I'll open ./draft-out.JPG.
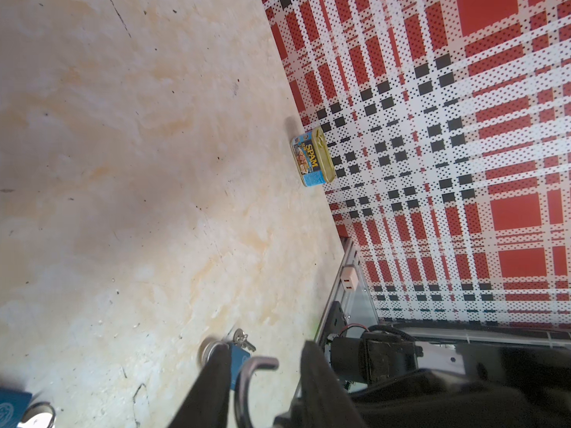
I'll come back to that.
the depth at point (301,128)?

555 mm

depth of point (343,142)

616 mm

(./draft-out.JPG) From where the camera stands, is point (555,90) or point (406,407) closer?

point (406,407)

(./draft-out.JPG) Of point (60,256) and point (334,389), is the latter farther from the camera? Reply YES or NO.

NO

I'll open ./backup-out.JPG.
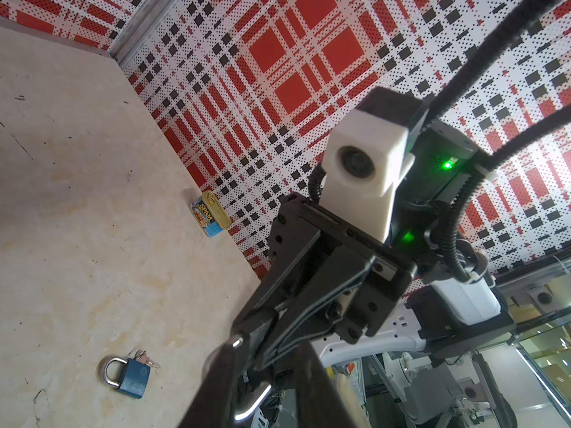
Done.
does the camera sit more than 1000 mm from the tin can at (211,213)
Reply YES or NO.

NO

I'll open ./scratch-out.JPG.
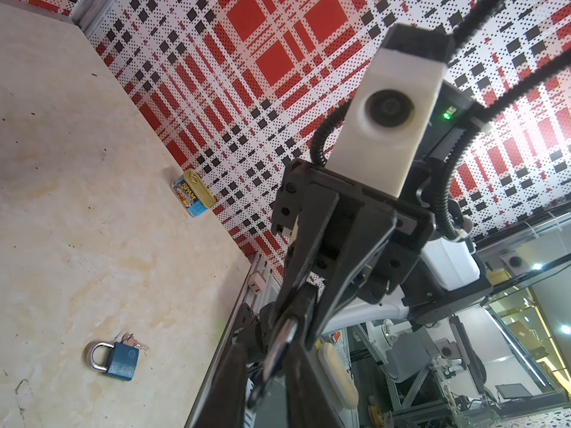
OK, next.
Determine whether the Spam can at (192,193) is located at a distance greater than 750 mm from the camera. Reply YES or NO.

NO

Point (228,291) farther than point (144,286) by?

183 mm

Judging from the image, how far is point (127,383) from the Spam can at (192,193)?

364 mm

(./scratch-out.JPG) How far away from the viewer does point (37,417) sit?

247 mm

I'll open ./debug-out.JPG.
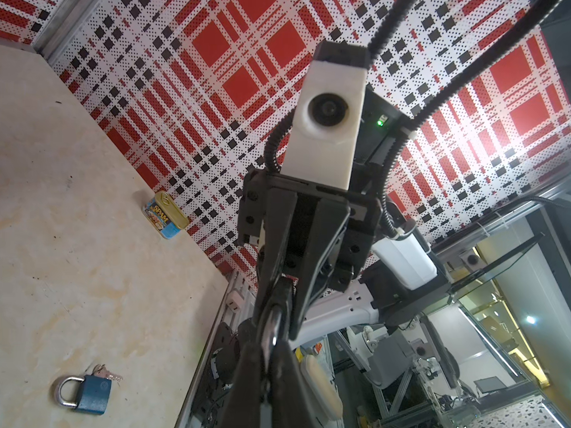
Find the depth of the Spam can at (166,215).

583 mm

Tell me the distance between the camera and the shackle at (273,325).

100 mm

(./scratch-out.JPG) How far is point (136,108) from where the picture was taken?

612 mm

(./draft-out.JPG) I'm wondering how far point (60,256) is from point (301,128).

474 mm

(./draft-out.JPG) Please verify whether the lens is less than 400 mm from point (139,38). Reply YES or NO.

YES

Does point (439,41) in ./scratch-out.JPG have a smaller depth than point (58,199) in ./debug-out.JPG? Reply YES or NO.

YES

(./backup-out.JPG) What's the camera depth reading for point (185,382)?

410 mm

